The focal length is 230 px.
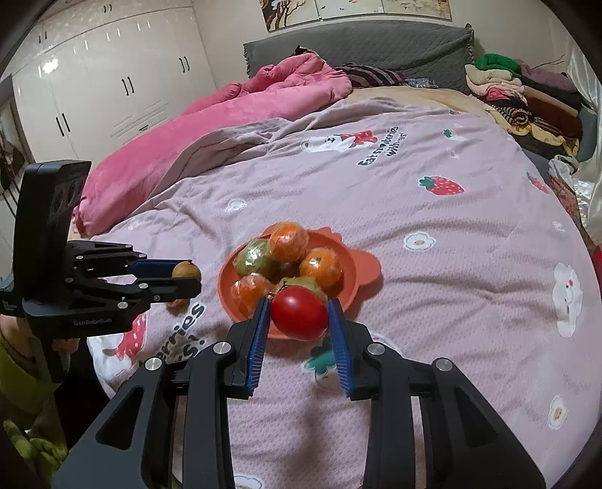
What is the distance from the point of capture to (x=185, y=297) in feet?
0.546

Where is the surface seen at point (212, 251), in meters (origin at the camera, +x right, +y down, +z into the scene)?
(-0.118, 0.005, 0.298)

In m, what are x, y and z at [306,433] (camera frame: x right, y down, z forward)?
(0.006, 0.137, 0.131)

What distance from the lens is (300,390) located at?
0.161 m

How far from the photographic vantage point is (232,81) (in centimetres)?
214.3

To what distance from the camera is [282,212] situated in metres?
0.327

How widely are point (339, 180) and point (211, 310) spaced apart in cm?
26.7

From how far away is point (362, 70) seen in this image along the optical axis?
4.008 ft

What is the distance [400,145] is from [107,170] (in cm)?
71.5

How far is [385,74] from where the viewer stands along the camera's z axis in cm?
118.9

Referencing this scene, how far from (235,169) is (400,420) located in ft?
1.559

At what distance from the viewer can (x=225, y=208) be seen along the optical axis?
0.361m

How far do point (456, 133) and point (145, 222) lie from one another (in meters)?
0.786

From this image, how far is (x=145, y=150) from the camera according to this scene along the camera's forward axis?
468mm

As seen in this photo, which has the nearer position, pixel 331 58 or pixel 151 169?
pixel 151 169

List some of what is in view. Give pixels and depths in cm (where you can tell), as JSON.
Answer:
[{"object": "pink blanket", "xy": [211, 128]}, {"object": "longan", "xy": [184, 271], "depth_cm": 17.9}, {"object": "red tomato", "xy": [299, 318], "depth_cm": 11.1}]

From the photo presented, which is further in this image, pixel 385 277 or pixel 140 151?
pixel 140 151

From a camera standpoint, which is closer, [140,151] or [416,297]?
[416,297]
